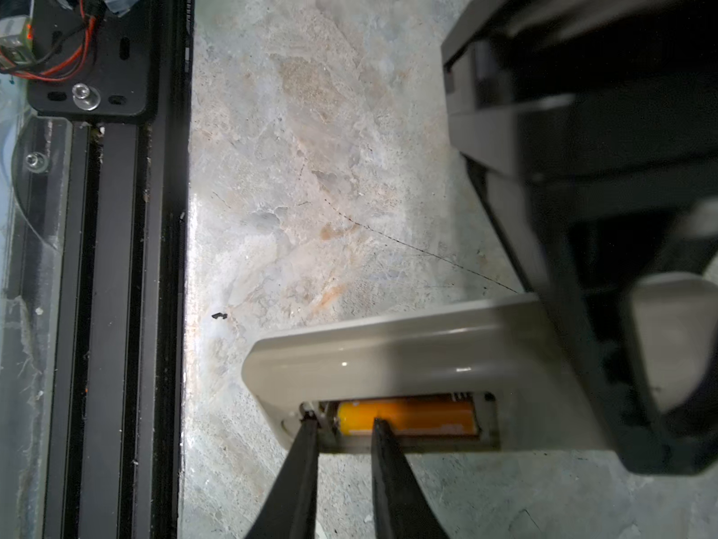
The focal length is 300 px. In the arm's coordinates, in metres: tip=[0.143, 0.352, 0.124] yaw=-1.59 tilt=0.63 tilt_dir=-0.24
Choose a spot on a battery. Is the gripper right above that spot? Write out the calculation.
Battery: at (437, 414)
Going straight down, the gripper lands at: (339, 437)
Offset right in the image ≈ 0.025 m
Offset up in the image ≈ 0.010 m
Image right, in the arm's axes = (cos(yaw), sin(yaw)) = (cos(-1.59), sin(-1.59)) = (-0.019, -1.000)
Image up, in the arm's axes = (-sin(yaw), cos(yaw)) = (1.000, -0.019)
Move = offset right · image right + offset up · image up = 0.025 · (-0.019, -1.000) + 0.010 · (1.000, -0.019) = (0.010, -0.025) m
Target = tip + move = (0.143, 0.352) + (0.010, -0.025) = (0.153, 0.327) m
Distance to move = √(0.010² + (-0.025)²) = 0.027 m
Lined up (within 0.02 m)? 0.027 ≥ 0.02, so no
